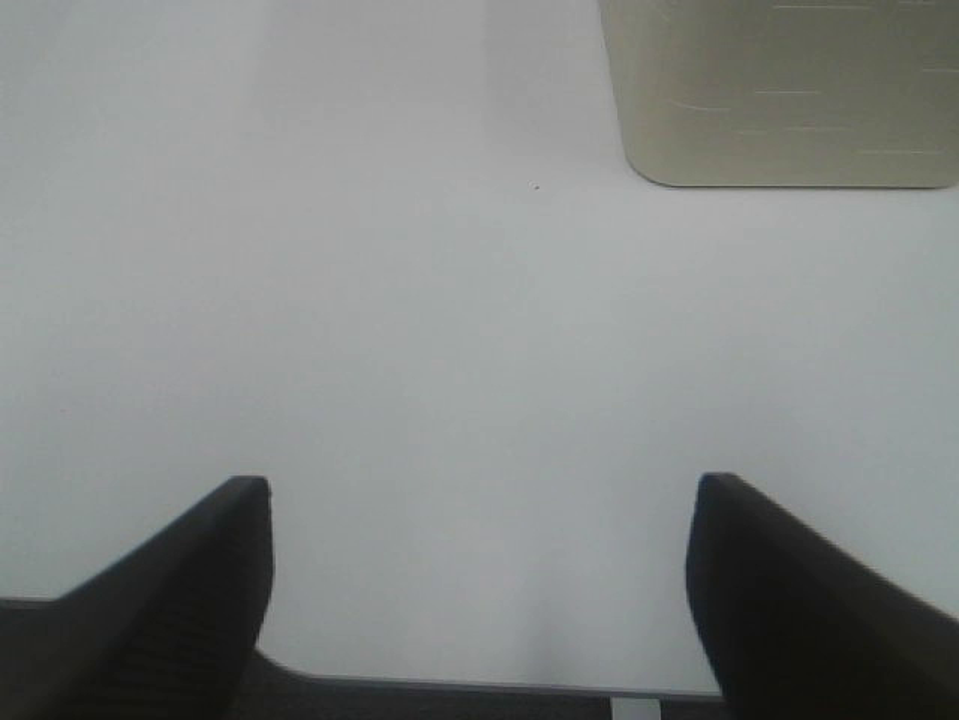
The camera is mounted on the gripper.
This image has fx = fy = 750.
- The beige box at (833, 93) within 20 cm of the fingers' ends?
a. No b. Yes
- a
